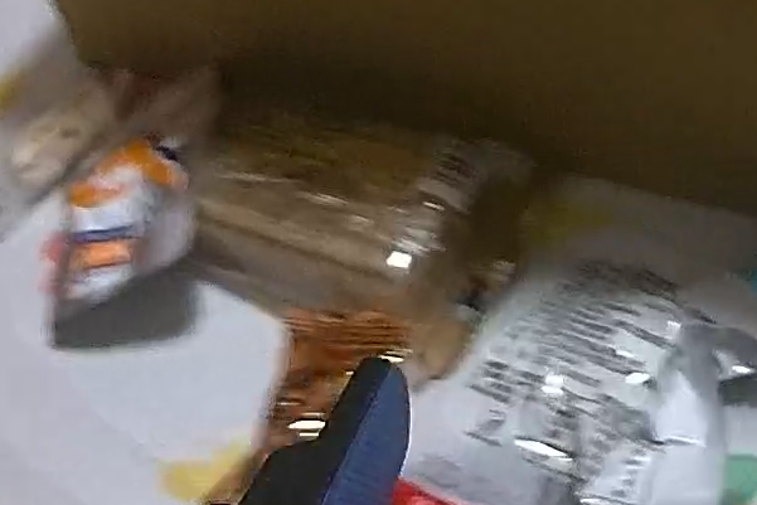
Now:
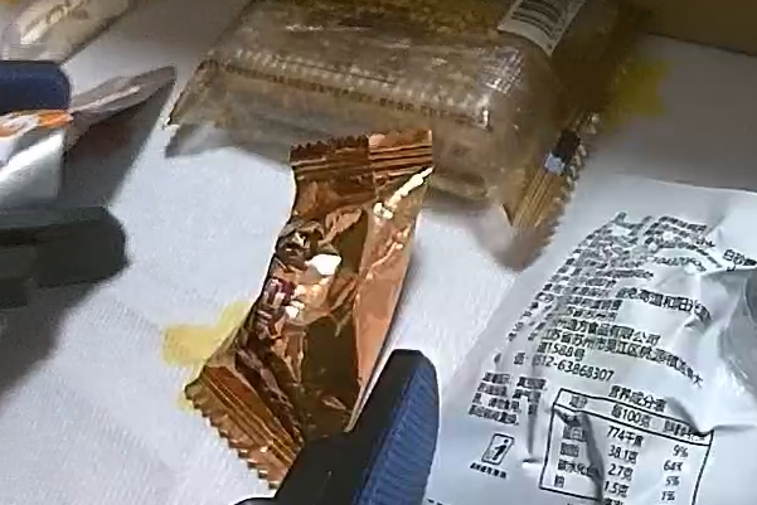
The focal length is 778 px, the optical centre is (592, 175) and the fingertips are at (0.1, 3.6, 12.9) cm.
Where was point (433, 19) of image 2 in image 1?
[361, 174]
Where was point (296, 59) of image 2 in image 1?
[238, 207]
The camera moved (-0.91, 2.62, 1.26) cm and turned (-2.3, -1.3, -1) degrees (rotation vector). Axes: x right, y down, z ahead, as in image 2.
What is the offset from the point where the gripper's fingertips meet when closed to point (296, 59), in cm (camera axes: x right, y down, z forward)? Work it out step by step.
In image 1: (238, 207)
Lens distortion: too large to triangulate
Depth by eye ≈ 15.5 cm
Right of the camera ≈ -6.3 cm
Down from the camera ≈ -2.4 cm
Offset = (right, down, depth) − fingertips = (-6.3, -2.4, 15.5) − (0.1, 3.6, 12.9) = (-6.4, -6.0, 2.6) cm
Between the fingers? no
